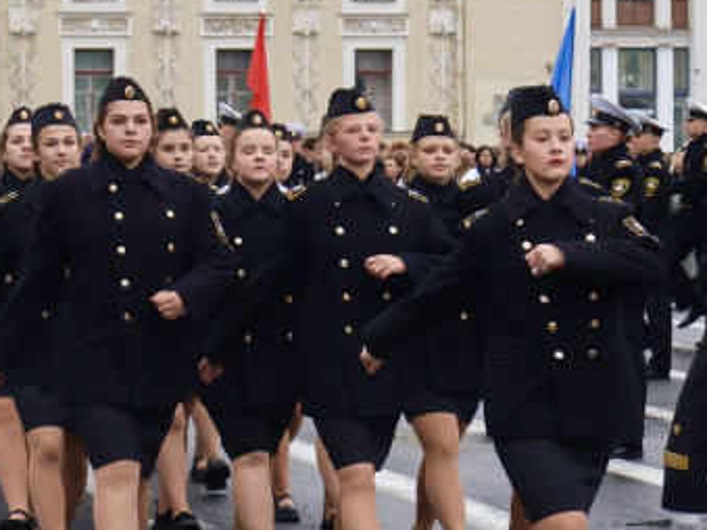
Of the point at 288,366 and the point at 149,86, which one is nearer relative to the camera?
the point at 288,366

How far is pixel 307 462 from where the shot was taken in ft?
44.2

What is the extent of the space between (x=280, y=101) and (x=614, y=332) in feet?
160

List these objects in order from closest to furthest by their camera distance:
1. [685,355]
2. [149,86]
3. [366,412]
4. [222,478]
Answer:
[366,412]
[222,478]
[685,355]
[149,86]

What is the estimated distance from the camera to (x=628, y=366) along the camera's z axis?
7384 mm

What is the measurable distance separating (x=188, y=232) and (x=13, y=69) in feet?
155

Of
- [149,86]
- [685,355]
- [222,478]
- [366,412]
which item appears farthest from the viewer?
[149,86]

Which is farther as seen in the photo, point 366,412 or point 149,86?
point 149,86

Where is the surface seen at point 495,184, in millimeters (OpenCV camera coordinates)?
(812, -460, 11606)

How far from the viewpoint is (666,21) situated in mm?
58627

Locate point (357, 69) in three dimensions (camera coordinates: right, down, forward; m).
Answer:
(0.12, -5.45, 56.80)

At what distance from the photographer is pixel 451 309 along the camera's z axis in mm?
7473

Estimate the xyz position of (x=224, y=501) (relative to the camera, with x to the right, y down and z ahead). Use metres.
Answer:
(-0.76, 1.39, 11.91)

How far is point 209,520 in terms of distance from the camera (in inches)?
443

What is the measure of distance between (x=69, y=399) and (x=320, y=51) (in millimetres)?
48333

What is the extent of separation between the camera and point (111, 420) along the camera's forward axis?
325 inches

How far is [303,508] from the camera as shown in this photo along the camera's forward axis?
1161cm

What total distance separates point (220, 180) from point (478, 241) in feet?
23.3

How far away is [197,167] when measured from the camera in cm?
1288

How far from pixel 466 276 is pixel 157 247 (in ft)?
5.45

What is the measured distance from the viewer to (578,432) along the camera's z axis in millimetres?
7086

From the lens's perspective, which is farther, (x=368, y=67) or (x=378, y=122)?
(x=368, y=67)

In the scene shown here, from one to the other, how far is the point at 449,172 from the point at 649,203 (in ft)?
16.2
